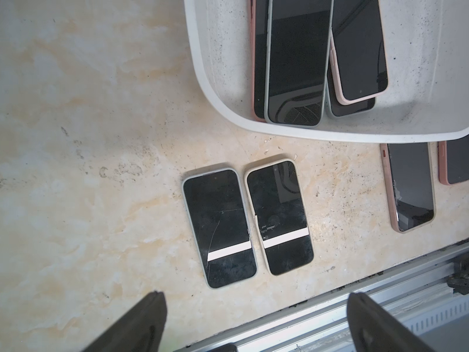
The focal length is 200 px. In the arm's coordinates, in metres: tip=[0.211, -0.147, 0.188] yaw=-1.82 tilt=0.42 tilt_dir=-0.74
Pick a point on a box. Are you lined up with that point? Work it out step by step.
Box: at (203, 69)
Going straight down, the gripper lands at: (222, 212)
Error right in the picture ≈ -0.020 m
Error up in the picture ≈ 0.135 m
Picture right, in the arm's axes = (cos(yaw), sin(yaw)) = (cos(-1.82), sin(-1.82)) = (-0.247, -0.969)
Picture up, in the arm's axes = (-sin(yaw), cos(yaw)) = (0.969, -0.247)
Move = error right × picture right + error up × picture up = -0.020 × (-0.247, -0.969) + 0.135 × (0.969, -0.247) = (0.136, -0.014) m
New position = tip + move = (0.211, -0.147) + (0.136, -0.014) = (0.347, -0.161) m
Length of the move = √(0.136² + (-0.014)²) = 0.137 m
Lined up (within 0.02 m)? 0.137 ≥ 0.02, so no
